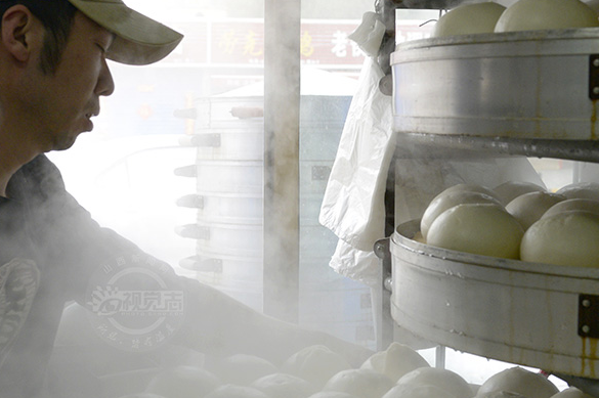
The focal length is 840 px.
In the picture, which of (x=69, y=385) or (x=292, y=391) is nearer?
(x=292, y=391)

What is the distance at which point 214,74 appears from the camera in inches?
126

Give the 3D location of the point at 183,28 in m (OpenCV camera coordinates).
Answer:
(-0.44, -0.66, 3.21)

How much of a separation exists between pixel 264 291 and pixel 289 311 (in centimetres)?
12

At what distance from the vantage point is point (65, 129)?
120 centimetres

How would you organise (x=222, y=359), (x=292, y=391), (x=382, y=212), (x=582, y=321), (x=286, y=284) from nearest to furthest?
1. (x=582, y=321)
2. (x=292, y=391)
3. (x=222, y=359)
4. (x=382, y=212)
5. (x=286, y=284)

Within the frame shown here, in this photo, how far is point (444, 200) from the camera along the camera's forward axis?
1438mm

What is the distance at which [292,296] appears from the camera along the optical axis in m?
3.06

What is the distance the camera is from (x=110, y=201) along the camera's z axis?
10.4ft

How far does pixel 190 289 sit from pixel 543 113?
0.91m

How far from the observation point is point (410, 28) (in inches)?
137

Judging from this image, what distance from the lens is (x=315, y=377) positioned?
1.51 meters

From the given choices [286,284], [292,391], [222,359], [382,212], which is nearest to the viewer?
[292,391]

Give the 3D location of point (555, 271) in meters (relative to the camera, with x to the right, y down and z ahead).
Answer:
(0.30, 0.09, 1.00)

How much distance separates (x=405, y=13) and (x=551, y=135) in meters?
2.58

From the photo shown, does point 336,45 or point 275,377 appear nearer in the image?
point 275,377

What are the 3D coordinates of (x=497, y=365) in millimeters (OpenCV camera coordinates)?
(847, 718, 3672)

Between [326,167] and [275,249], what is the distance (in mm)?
353

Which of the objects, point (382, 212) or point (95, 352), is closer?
point (95, 352)

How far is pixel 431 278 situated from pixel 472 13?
482 mm

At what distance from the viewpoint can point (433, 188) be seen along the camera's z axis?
249 centimetres

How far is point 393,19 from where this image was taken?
184cm

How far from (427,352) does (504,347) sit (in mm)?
2283
